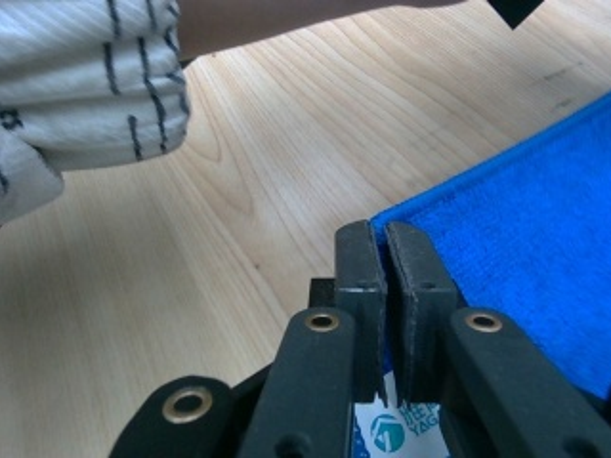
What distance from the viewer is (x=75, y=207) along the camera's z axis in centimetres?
20.7

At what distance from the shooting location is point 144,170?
8.52 inches

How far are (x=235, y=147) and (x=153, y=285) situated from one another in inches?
3.23

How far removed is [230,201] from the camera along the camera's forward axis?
7.82 inches

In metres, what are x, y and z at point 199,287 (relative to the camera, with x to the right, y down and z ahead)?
(-0.043, 0.024, 0.174)

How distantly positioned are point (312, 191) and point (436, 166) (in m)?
0.061

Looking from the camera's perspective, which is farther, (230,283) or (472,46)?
(472,46)

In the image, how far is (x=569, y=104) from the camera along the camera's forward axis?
0.212m

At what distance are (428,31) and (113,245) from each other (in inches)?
8.87

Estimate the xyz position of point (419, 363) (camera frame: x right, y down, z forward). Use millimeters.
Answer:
(21, 24, 74)

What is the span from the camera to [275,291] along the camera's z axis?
16.9cm

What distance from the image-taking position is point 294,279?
0.171m

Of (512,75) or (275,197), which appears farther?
(512,75)

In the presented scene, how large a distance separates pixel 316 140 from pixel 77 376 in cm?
14.6

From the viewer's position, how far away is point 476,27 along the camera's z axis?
0.261m

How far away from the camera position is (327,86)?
0.787ft

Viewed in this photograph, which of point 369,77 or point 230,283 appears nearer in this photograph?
point 230,283
